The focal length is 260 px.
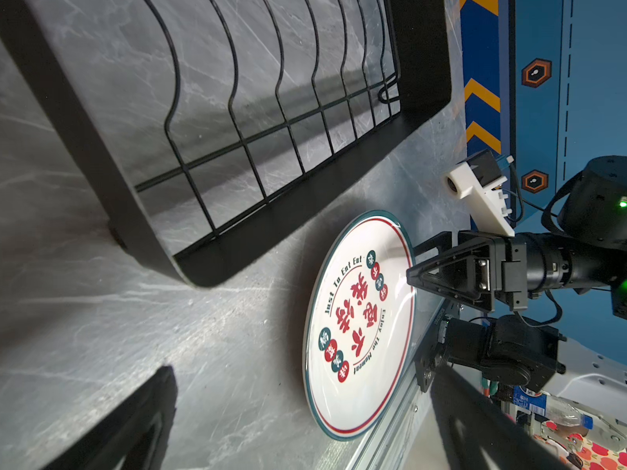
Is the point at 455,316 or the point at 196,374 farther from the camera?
the point at 455,316

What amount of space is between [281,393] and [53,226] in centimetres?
17.5

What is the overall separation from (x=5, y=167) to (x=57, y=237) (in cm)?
2.8

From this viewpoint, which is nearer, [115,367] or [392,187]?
[115,367]

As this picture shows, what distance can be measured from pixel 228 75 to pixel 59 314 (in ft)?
0.461

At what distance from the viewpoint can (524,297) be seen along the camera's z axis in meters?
0.255

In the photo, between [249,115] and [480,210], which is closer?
[249,115]

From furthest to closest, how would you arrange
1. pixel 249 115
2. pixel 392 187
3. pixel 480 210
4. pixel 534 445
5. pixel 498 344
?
pixel 498 344, pixel 392 187, pixel 480 210, pixel 249 115, pixel 534 445

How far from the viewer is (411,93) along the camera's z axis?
0.270 metres

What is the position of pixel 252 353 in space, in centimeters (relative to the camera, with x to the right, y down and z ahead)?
(-4.3, 7.7, 18.3)

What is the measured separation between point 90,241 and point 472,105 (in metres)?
0.700

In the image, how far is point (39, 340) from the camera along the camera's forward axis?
0.105m

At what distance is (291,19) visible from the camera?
0.186 meters

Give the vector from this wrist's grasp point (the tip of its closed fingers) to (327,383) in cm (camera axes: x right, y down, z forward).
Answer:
(1.4, 7.4, 14.1)

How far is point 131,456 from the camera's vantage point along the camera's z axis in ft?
0.240

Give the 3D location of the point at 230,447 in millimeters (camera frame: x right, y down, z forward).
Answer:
(-55, 131, 174)

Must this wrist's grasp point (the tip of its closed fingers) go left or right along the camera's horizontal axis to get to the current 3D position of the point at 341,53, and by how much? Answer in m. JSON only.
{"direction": "right", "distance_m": 0.027}

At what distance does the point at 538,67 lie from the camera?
50.1 cm

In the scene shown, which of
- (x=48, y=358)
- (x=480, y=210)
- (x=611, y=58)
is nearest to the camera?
(x=48, y=358)

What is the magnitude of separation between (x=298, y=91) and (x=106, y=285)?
0.166m

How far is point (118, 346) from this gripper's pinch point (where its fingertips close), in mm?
96

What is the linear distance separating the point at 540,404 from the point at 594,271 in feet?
2.575

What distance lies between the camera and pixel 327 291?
0.745 ft

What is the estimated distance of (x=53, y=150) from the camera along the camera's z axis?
104 millimetres

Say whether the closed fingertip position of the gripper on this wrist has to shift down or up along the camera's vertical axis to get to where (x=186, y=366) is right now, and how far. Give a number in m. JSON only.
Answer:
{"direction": "down", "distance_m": 0.021}

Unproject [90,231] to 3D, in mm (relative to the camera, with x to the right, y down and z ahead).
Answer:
(-99, -2, 114)

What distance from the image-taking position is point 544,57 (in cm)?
49.1
